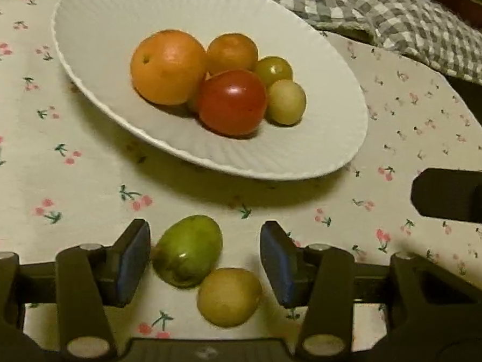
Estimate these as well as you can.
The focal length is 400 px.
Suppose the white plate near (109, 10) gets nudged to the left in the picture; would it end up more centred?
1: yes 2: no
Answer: 2
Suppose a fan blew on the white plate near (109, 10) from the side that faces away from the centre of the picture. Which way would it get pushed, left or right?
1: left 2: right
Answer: 2
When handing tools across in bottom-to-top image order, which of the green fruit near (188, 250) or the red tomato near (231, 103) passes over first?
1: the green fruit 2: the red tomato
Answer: 1
